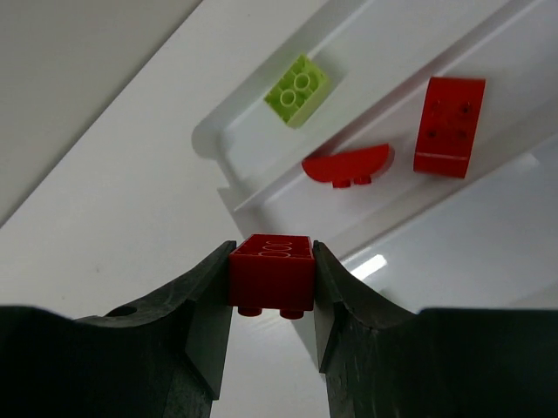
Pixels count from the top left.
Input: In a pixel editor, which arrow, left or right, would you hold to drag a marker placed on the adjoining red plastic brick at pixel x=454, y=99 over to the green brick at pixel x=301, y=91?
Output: left
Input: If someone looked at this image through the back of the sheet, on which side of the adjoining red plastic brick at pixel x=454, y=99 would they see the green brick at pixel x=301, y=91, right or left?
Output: right
